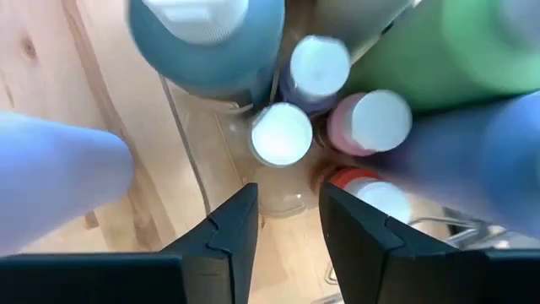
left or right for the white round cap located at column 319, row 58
right

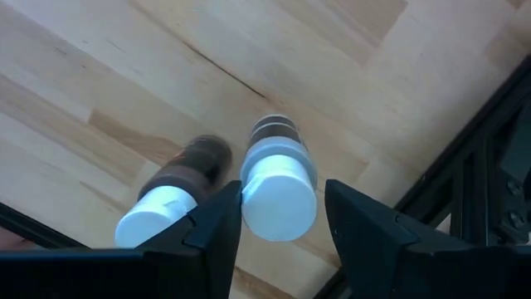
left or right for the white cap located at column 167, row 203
left

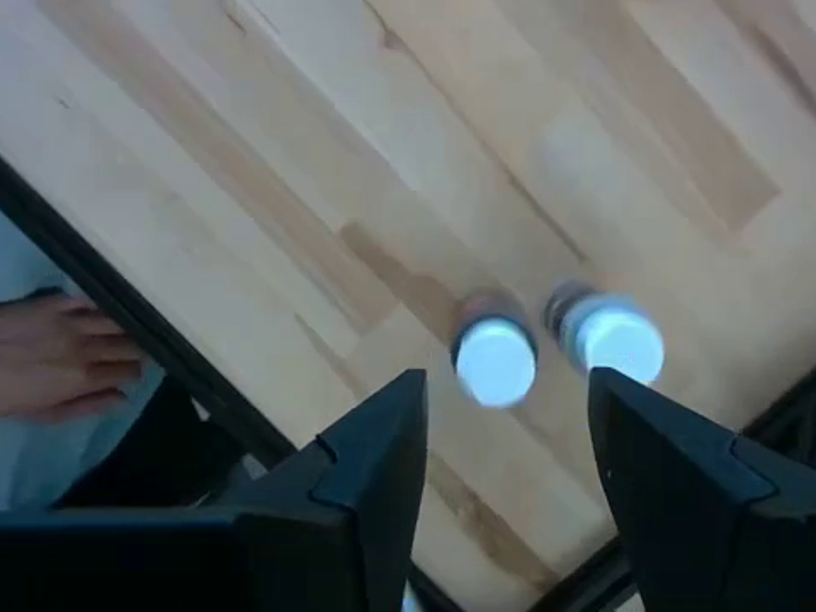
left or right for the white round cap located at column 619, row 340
right

